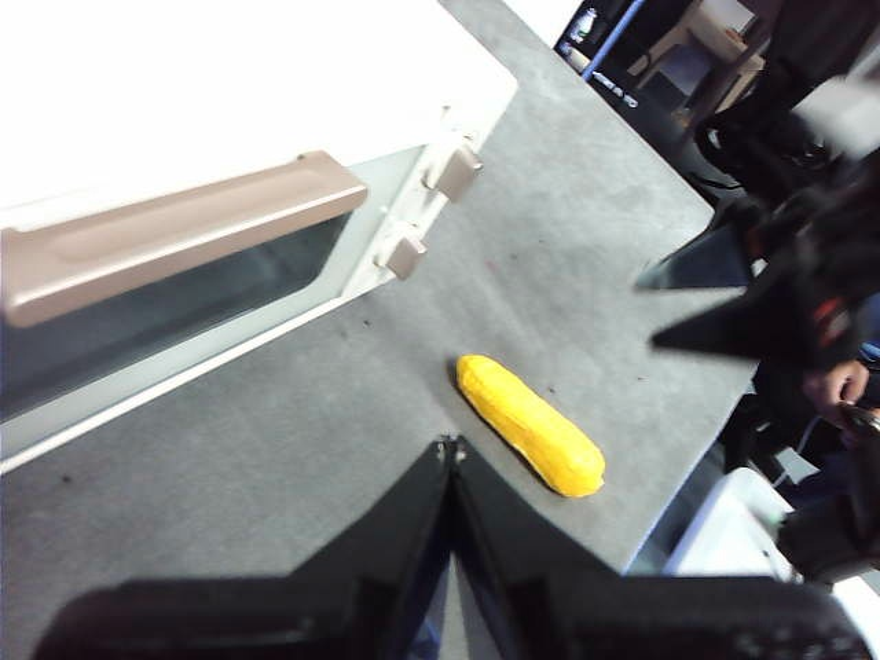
Prompt: To find the oven handle at <167, 234> in the image after spotting the corn at <530, 425>, should I look left or right?
Response: left

Prompt: Working left-to-right across the frame, which of the corn at <530, 425> and the oven handle at <167, 234> gets handled last, the corn at <530, 425> or the oven handle at <167, 234>?
Response: the corn

Prompt: Suppose a radar at the camera lens pinged once. Would the echo off the oven handle at <167, 234> arrive after the echo off the corn at <530, 425>?
Response: no

Prompt: Viewing this photo on a small screen that starts at the top and scrolls down, which of the corn at <530, 425> or the oven handle at <167, 234> comes into view first?
Response: the oven handle

Prompt: If the photo were a map with north at the top, would the oven handle at <167, 234> be south of the corn at <530, 425>?
Response: no

